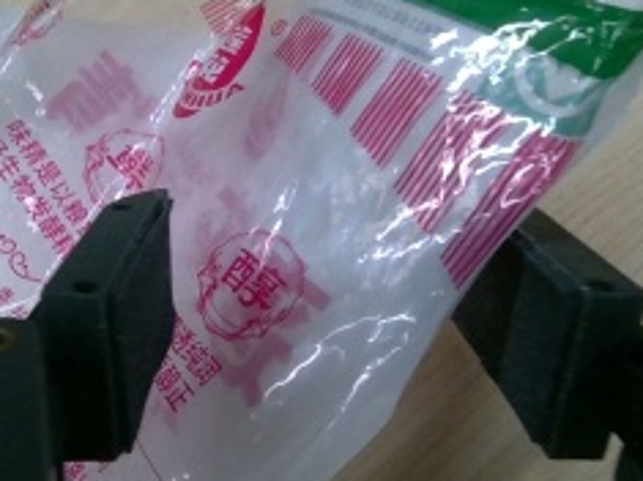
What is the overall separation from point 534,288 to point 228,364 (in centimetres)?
4.4

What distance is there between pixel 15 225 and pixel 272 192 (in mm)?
56

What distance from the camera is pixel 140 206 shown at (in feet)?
0.29

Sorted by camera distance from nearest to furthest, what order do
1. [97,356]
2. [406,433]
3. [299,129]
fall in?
[97,356], [299,129], [406,433]

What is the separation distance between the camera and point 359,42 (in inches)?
3.56

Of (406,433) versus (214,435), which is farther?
(406,433)

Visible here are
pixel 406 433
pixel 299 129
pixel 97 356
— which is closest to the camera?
pixel 97 356

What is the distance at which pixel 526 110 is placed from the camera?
0.268ft

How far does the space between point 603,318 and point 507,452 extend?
0.04m

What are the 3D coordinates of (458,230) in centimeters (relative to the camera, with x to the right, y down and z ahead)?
(1.8, -0.1, 7.9)

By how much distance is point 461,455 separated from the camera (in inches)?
4.24

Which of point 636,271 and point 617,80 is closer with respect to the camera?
point 617,80

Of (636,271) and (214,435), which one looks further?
(636,271)

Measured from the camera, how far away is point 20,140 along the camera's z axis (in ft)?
0.38

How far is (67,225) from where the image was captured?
10.5 cm

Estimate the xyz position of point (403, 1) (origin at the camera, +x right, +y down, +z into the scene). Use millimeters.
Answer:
(12, -36, 90)

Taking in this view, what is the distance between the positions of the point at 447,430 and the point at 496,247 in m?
0.04

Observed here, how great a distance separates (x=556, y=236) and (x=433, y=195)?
0.79 inches

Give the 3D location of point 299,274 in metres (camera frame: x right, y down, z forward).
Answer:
(-0.003, 0.005, 0.084)

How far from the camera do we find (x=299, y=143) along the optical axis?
0.09 m

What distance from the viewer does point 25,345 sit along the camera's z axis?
6.6 centimetres

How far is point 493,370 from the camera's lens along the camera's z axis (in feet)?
0.30

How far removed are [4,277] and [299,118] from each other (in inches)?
2.39
